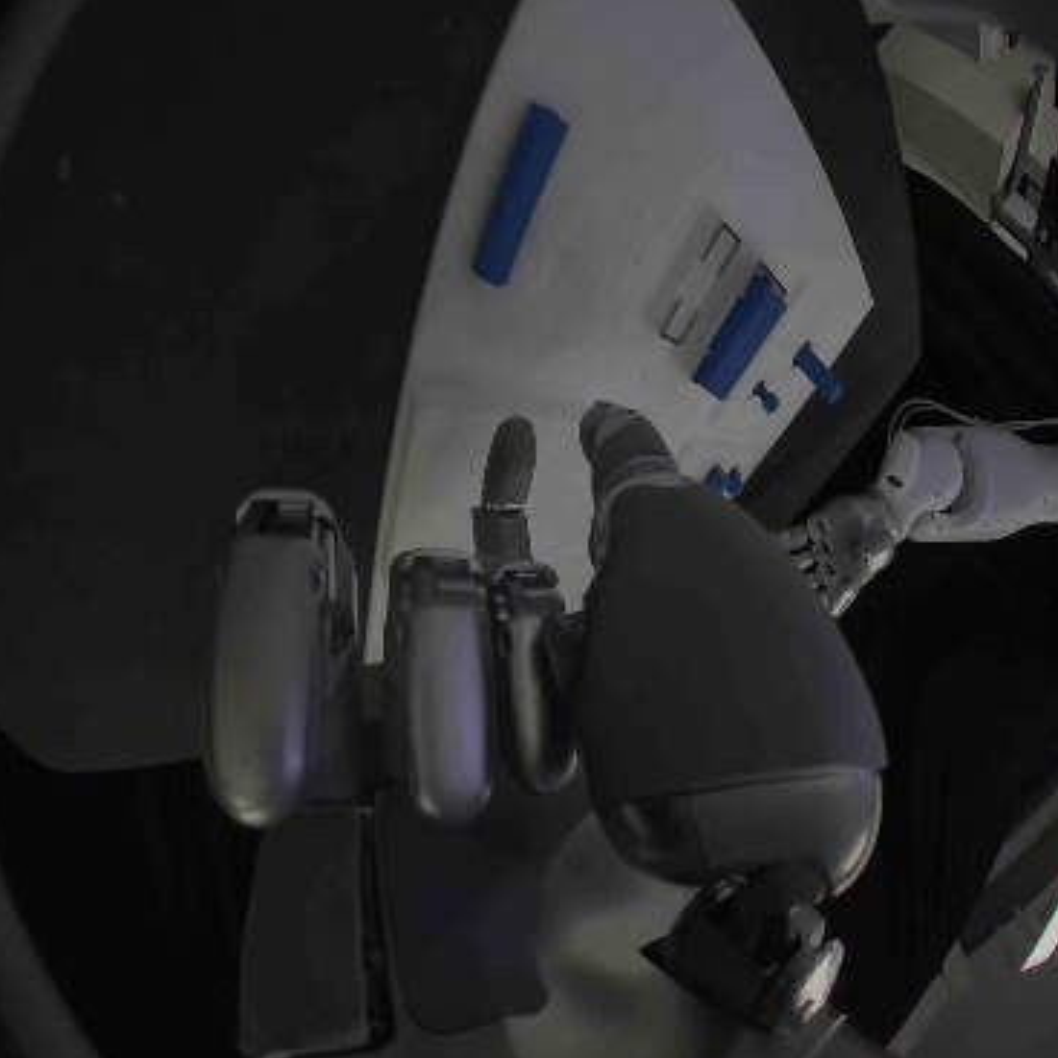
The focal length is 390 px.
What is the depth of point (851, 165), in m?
0.177
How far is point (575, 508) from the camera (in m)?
0.264
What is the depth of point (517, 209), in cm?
10.8
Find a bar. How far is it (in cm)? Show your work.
Pixel: (520, 194)
Edge pixels: (484, 278), (552, 109)
Size in the image = √((552 − 484)² + (278 − 109)²) = 182 px
Real size ≈ 4.9 cm
Distance from the camera = focal length × real size ÷ size in the image = 390 × 4.9 ÷ 182 = 10.5 cm
